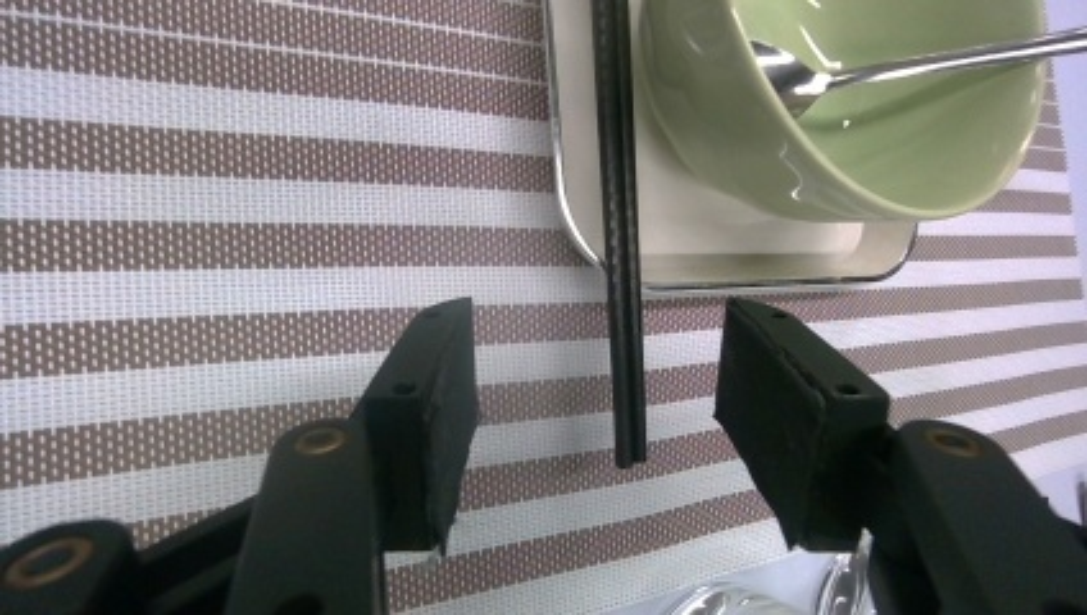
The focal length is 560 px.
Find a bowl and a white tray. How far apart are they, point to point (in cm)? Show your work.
Bowl: pixel (903, 149), depth ≈ 17.9 cm
White tray: pixel (719, 247), depth ≈ 19.1 cm
Offset across the image ≈ 6.4 cm
Depth offset = 19.1 − 17.9 = 1.2 cm
Total distance = √(offset across the image² + depth offset²) = √(6.4² + 1.2²) = 6.5 cm
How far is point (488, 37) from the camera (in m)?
0.165
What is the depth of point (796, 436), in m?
0.079
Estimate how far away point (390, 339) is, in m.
0.148
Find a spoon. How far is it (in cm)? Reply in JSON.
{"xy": [801, 83], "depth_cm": 16.7}
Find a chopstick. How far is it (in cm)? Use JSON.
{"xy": [614, 134], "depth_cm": 15.4}
